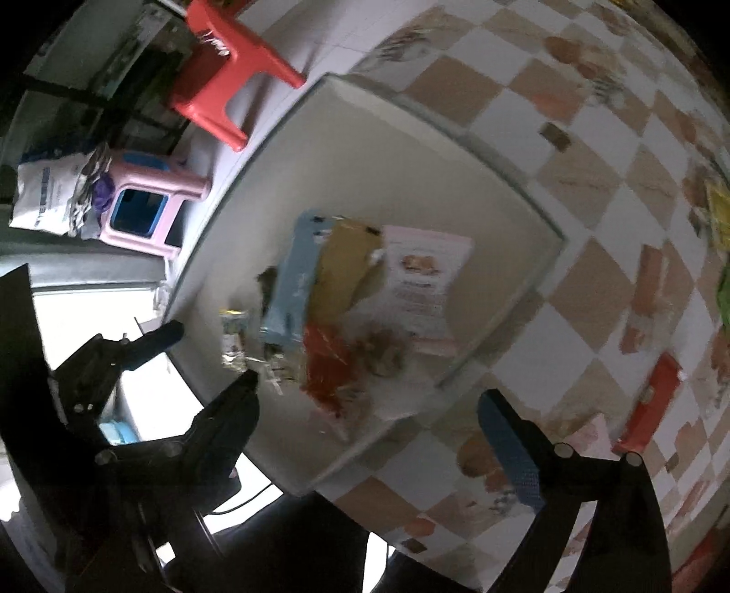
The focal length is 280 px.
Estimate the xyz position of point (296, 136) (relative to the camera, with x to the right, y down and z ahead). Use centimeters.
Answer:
(-5.7, -14.1, 18.9)

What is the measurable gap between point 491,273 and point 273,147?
0.184m

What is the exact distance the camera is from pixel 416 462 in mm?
205

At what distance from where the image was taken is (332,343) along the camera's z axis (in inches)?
7.06

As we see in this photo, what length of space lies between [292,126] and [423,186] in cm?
11.0

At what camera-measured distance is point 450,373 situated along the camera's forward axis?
165mm

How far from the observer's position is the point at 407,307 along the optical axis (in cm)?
17.5

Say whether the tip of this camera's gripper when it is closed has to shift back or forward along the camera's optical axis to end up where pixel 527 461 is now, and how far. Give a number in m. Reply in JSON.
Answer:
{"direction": "back", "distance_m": 0.060}

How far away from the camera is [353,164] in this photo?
0.192 metres

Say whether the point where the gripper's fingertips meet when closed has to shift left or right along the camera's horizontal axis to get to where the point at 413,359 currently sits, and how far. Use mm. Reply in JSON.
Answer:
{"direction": "right", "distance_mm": 28}

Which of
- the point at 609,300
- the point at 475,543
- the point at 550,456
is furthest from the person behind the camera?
the point at 475,543

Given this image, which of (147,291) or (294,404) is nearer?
(294,404)

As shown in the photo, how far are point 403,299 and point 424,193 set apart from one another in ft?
0.251

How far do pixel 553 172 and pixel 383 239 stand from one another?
142 millimetres

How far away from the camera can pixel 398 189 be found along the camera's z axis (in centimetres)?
18.5

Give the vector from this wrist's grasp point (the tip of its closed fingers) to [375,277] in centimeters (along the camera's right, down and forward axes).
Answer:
(0.4, -5.9, 5.6)

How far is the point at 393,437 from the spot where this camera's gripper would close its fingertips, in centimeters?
10.4

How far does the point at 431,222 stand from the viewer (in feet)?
0.596

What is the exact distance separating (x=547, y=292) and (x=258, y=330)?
0.225 metres

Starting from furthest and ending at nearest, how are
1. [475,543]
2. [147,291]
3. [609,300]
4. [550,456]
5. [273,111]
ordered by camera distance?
[147,291], [273,111], [475,543], [609,300], [550,456]

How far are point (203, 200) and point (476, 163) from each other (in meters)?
1.108

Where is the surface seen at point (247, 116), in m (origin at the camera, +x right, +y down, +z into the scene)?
(-0.478, -0.775, 0.847)

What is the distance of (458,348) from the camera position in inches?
6.99

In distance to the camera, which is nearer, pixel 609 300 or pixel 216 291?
pixel 609 300

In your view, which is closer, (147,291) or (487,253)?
(487,253)

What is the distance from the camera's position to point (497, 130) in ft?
0.546

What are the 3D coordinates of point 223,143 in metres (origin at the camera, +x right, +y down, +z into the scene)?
(-0.582, -0.678, 0.882)
